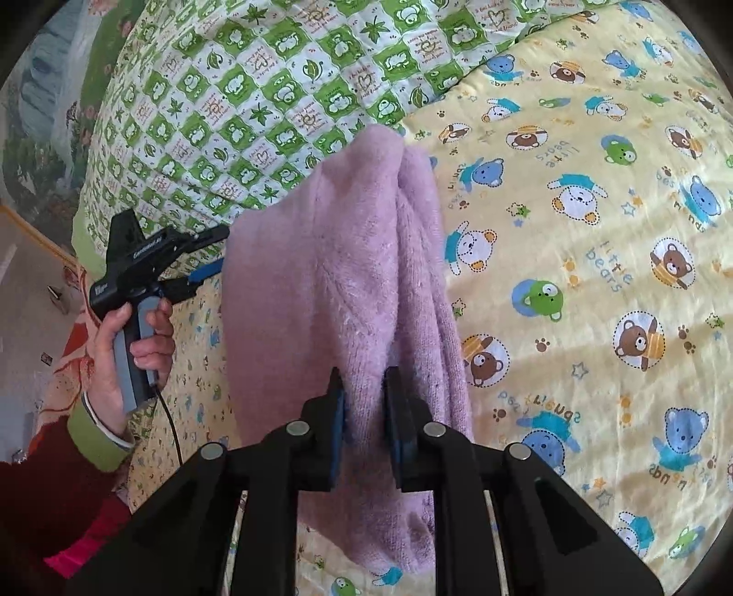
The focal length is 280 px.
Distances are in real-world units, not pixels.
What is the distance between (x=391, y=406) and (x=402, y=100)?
284 mm

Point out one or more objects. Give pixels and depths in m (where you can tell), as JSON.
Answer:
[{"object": "folded lilac knitted sweater", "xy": [330, 284]}, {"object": "yellow bear-print sheet", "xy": [596, 229], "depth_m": 0.109}]

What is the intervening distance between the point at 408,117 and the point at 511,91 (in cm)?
10.9

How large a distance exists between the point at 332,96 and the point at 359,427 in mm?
299

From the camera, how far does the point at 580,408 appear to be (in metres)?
0.097

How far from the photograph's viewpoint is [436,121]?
0.217 meters

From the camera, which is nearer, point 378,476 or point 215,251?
point 378,476

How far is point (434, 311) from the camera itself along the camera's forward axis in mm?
132

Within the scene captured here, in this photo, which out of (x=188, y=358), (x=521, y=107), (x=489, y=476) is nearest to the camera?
(x=489, y=476)

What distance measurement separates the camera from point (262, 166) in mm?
314

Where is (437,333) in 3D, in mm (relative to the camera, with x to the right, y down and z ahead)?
(34, 14, 127)

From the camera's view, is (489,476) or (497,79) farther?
(497,79)

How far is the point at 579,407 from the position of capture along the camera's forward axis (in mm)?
98

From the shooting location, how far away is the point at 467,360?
0.490 ft

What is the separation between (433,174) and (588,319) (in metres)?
0.148

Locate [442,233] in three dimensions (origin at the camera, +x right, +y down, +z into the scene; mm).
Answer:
(49, -44, 170)

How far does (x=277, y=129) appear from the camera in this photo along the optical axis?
10.68 inches

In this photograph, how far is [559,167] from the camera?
12.6 centimetres
